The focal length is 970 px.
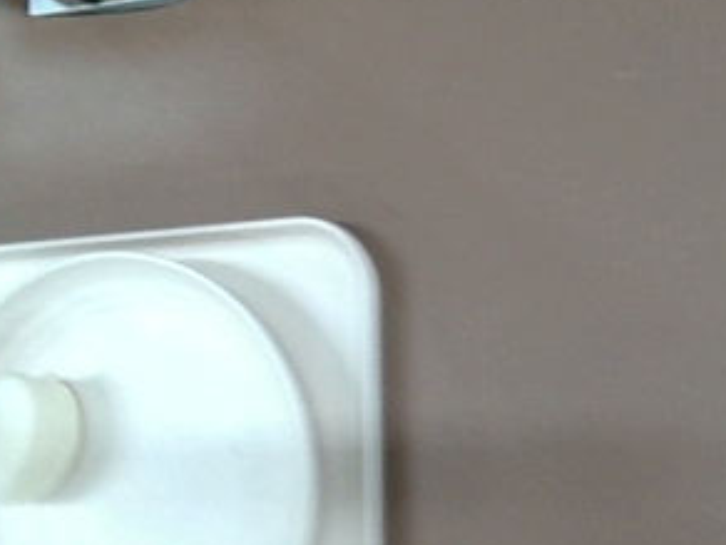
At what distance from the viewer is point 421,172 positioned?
407 mm

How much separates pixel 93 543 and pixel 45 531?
0.088 ft

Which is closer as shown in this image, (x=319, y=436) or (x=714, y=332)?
(x=714, y=332)

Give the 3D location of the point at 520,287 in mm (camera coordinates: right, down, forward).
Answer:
(63, 6, 383)

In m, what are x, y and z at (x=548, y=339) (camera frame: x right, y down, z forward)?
(0.073, 0.027, 0.375)

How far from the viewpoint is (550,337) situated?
1.229ft

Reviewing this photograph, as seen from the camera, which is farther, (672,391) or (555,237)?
(555,237)

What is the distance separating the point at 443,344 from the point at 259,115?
135mm

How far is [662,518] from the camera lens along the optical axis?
0.347 meters

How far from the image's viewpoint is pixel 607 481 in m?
0.357

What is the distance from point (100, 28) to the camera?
0.483 metres

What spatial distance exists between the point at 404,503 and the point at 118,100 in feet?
0.764

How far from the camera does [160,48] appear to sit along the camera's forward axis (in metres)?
0.468

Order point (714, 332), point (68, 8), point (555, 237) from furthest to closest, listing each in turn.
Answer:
point (68, 8) > point (555, 237) > point (714, 332)

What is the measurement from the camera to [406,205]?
40.7 cm

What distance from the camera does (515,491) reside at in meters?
0.370

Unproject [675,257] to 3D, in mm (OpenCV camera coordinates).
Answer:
(119, -6, 362)

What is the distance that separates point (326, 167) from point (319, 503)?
14.3cm

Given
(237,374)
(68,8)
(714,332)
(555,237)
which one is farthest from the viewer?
(68,8)

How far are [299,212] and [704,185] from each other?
0.170 m

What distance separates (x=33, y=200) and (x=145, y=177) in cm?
6.3

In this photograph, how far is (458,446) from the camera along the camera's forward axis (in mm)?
381

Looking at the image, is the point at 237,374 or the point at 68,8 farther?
the point at 68,8
